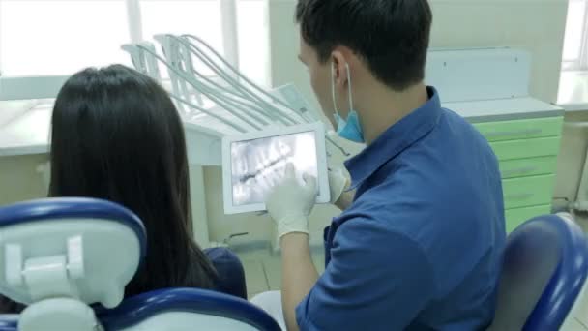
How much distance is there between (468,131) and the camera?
982 millimetres

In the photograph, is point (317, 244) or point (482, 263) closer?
point (482, 263)

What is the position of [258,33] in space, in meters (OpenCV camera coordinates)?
(-0.17, -0.63, 2.51)

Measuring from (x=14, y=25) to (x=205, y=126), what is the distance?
1.68m

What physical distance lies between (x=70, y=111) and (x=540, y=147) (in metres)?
2.01

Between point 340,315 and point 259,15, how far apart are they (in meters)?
1.88

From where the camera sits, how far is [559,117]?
2209mm

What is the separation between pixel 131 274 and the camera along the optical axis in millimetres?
515

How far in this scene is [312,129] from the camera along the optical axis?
1.17 metres

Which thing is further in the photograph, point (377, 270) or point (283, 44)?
point (283, 44)

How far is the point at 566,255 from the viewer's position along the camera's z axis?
2.56ft

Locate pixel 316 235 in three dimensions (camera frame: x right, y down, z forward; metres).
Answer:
(0.11, 0.35, 2.61)

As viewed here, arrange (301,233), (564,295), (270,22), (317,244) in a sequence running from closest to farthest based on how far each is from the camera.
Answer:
(564,295) → (301,233) → (270,22) → (317,244)

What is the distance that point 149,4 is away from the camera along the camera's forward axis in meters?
2.47

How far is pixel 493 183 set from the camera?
0.99 metres

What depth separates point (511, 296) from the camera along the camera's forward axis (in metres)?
0.91

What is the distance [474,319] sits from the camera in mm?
910

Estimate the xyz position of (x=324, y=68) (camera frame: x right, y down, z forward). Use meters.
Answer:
(0.06, -0.18, 0.95)

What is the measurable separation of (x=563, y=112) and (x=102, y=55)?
2101 mm

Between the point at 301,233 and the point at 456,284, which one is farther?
the point at 301,233

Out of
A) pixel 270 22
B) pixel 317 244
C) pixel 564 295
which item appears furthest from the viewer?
pixel 317 244

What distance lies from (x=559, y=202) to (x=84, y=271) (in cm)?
301

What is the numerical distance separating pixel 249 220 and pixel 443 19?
1.31 m
